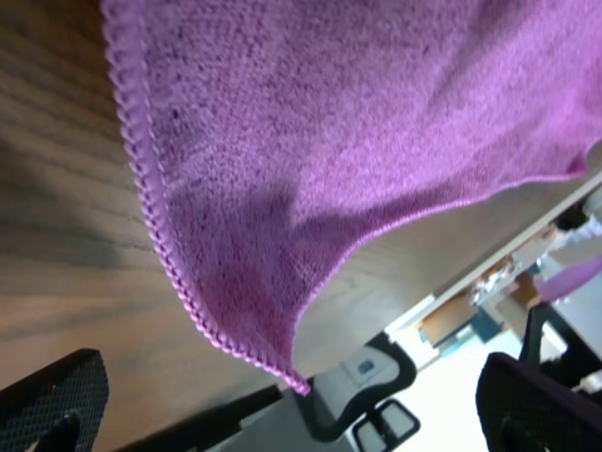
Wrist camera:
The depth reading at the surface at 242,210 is 0.106 m.
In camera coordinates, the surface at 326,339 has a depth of 0.461 m.
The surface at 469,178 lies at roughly 0.216 m from the camera.
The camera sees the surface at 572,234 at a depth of 1.098 m.
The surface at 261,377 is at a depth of 0.419 m.
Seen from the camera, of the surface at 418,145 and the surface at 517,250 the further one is the surface at 517,250.
